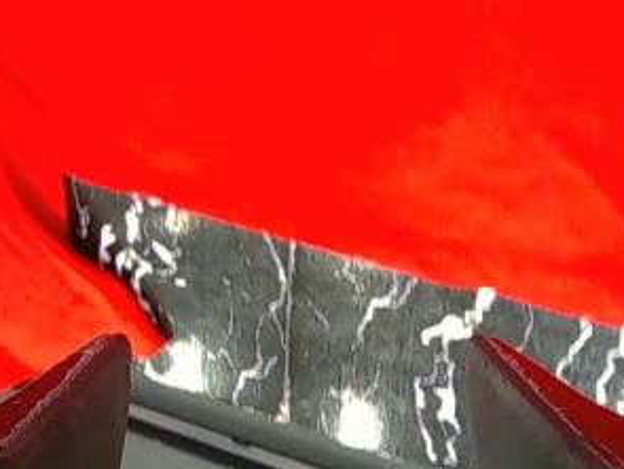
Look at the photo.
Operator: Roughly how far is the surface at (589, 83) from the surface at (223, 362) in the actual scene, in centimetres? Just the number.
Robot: 22
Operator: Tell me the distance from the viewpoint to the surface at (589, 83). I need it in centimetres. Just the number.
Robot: 28
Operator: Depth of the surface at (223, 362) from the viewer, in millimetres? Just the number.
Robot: 411
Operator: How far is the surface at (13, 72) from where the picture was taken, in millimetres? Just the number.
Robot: 380
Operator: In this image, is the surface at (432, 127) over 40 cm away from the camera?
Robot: Nope
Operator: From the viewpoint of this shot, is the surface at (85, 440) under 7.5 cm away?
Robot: Nope
